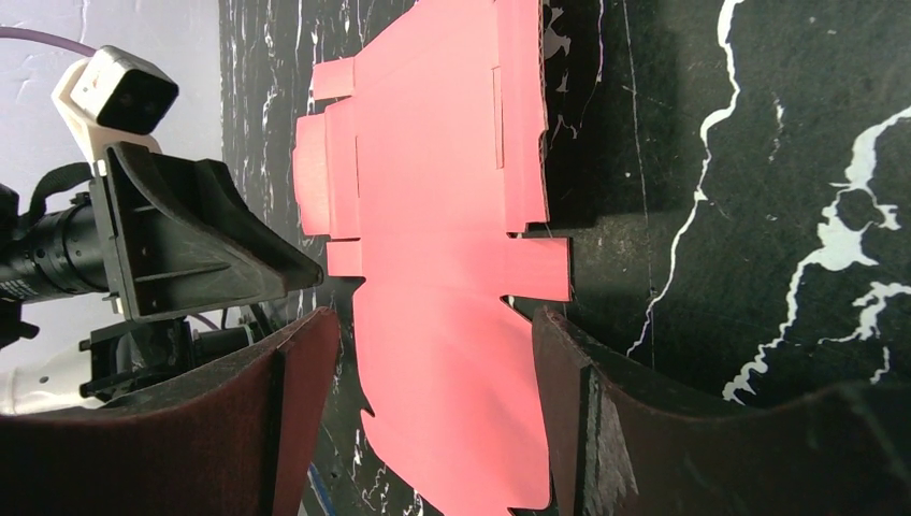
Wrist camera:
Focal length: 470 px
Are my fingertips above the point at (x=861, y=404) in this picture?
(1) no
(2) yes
(2) yes
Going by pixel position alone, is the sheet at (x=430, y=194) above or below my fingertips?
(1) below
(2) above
(2) above
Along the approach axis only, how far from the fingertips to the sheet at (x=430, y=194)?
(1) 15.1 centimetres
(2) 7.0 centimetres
(2) 7.0 centimetres
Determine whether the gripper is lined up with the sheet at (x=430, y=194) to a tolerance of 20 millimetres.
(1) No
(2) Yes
(2) Yes
